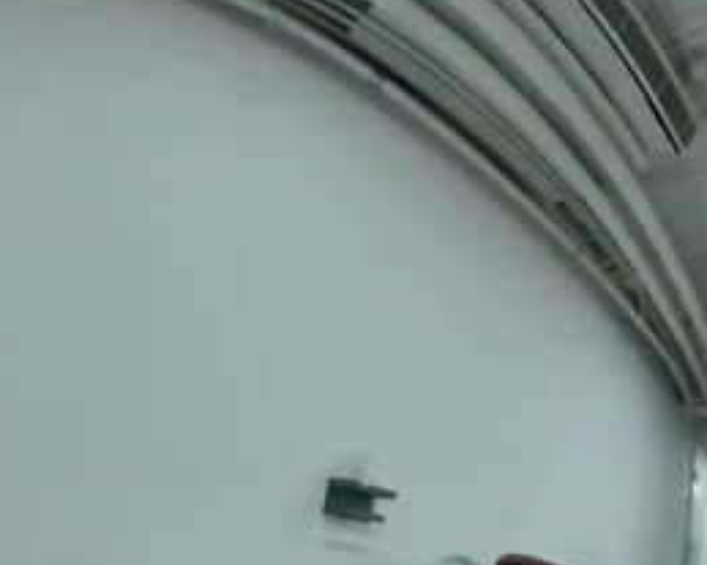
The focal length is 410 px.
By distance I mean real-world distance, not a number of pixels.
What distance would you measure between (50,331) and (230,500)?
1.832ft

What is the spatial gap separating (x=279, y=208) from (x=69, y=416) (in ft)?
2.566

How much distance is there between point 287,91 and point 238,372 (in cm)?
95.9

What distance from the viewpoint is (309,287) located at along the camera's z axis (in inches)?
45.61

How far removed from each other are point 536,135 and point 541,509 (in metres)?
1.481

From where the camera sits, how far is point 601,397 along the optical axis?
2.198 metres

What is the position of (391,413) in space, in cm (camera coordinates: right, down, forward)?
(12.3, 37.3, 119.2)

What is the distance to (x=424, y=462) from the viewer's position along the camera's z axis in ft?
3.985

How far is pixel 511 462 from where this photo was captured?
59.18 inches

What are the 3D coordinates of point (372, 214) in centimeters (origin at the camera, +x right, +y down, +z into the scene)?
(6.2, -21.9, 142.1)

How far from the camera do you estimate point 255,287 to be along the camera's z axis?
3.450 ft

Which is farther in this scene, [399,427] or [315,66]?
[315,66]

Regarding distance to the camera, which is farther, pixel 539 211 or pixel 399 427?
pixel 539 211

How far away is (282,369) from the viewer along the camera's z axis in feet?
3.329

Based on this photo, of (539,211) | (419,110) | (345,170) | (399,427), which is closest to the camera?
(399,427)

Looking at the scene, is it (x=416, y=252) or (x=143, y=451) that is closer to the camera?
(x=143, y=451)

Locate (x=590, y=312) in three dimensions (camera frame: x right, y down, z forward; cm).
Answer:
(134.3, 9.5, 236.8)

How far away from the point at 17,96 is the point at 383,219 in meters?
1.103

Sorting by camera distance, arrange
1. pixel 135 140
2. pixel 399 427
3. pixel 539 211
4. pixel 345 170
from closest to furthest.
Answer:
1. pixel 135 140
2. pixel 399 427
3. pixel 345 170
4. pixel 539 211

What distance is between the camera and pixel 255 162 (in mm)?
1202

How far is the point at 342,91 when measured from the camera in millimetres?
1575

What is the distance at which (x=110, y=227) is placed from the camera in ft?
2.874

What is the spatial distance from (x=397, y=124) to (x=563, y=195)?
34.82 inches
